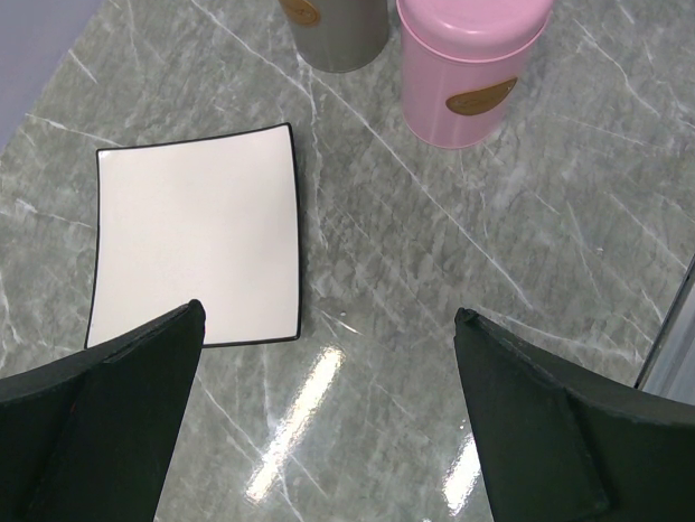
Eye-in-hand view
pixel (224, 215) / pixel (263, 513) distance (millimeters):
283
distance camera to pixel (263, 513) (millimeters):
394
depth to pixel (668, 59) (millimeters):
430
viewer distance to pixel (372, 109) (millimeters):
458
distance to pixel (72, 220) minus distance to pixel (576, 207) (millimeters):
63
pixel (224, 215) depth (millimeters):
440
estimated depth of pixel (234, 169) (millimeters):
446
